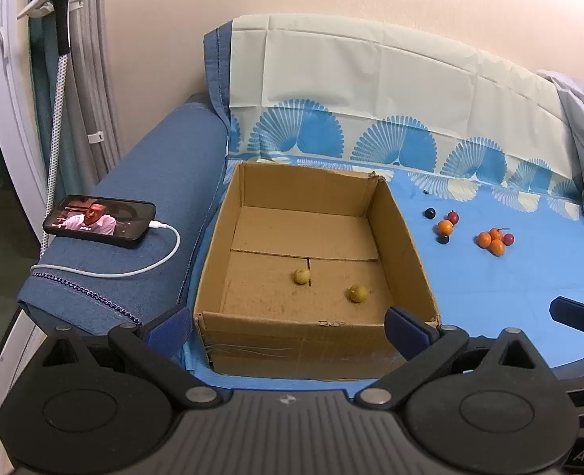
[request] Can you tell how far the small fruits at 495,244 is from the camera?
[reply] 57.7 centimetres.
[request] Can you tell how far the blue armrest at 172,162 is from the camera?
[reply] 48.5 centimetres.
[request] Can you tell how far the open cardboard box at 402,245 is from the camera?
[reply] 43.4 centimetres.
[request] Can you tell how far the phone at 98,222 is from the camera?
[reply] 31.4 centimetres.
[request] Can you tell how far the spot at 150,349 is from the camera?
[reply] 7.7 centimetres.
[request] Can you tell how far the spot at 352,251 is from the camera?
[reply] 52.5 centimetres.
